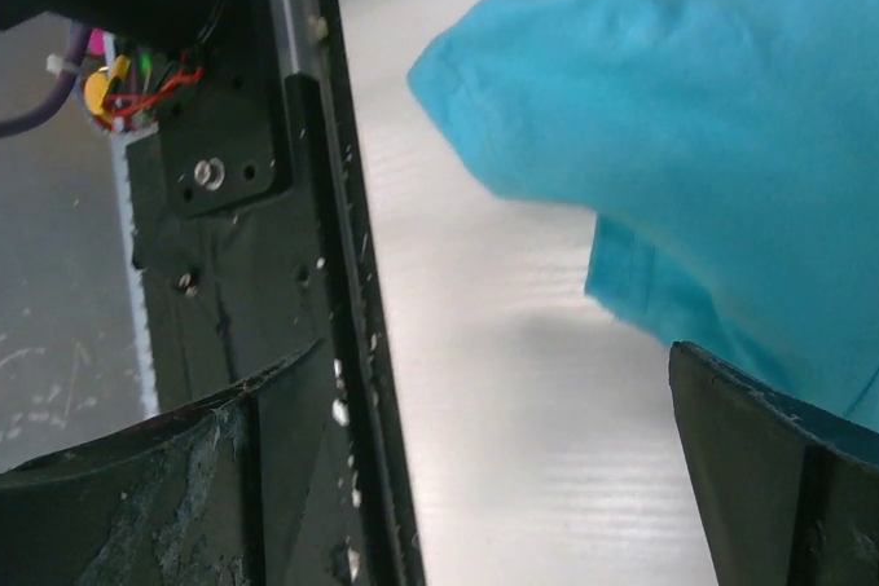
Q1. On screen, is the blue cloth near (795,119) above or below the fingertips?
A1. above

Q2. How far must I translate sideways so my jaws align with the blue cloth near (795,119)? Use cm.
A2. right by 8.3

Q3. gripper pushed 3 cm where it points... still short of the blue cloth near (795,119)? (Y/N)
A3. Y

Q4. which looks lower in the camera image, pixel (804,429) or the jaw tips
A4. pixel (804,429)

